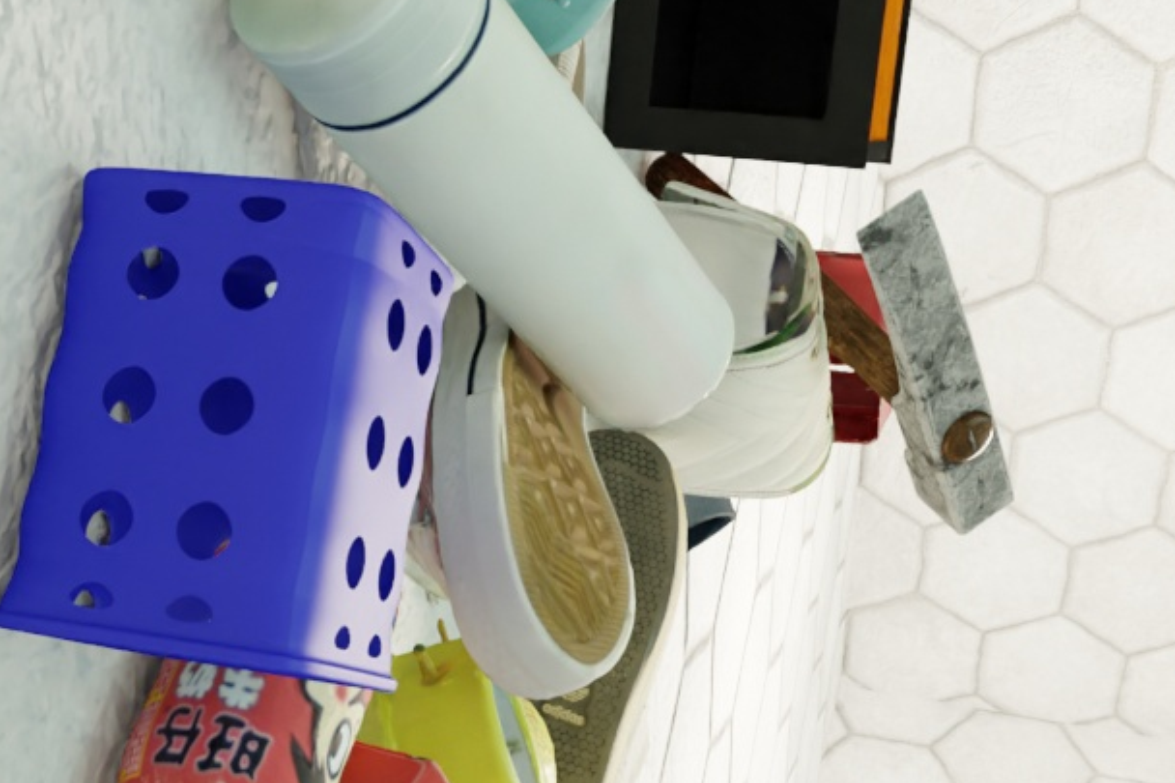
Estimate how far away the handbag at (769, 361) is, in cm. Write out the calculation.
Opposite edges: (747, 205), (731, 498)
True size ≈ 15.1 cm
Apparent size = √((747 - 731)² + (498 - 205)²) = 293 px
Focal length ≈ 1770 px
Depth = focal length · true size / apparent size = 1770 · 15.1 / 293 = 91.2 cm
